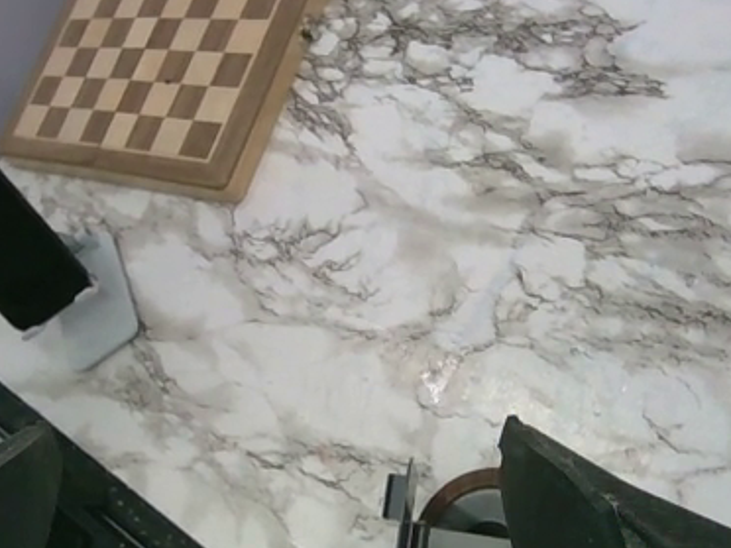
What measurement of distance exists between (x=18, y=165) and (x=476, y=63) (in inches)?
16.84

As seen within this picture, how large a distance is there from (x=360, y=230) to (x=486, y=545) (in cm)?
23.0

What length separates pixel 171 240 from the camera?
0.60 m

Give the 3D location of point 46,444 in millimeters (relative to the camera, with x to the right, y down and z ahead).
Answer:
(-61, 32, 140)

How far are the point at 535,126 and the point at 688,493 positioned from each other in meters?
0.24

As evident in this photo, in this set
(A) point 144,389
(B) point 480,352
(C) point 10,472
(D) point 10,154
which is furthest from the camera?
(D) point 10,154

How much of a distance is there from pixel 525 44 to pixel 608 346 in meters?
0.22

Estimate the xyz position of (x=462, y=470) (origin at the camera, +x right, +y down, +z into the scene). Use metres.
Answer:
(0.055, 0.111, 0.433)

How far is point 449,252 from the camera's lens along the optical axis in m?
0.49

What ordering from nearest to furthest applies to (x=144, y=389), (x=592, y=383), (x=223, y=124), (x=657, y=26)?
1. (x=592, y=383)
2. (x=657, y=26)
3. (x=144, y=389)
4. (x=223, y=124)

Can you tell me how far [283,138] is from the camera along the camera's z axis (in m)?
0.59

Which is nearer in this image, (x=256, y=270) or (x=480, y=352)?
(x=480, y=352)

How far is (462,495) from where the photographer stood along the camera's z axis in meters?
0.42

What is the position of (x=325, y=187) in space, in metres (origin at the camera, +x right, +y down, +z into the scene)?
(-0.029, -0.060, 0.554)

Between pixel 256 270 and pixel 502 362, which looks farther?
pixel 256 270

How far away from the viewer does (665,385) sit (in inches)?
16.13

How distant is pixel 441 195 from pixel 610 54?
0.13m

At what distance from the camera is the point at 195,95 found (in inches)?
24.03

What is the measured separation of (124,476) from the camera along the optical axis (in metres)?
0.52

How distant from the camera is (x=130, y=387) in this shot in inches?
21.82

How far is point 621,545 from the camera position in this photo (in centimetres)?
9.1

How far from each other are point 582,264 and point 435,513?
0.17 metres

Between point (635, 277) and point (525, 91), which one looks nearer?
point (635, 277)
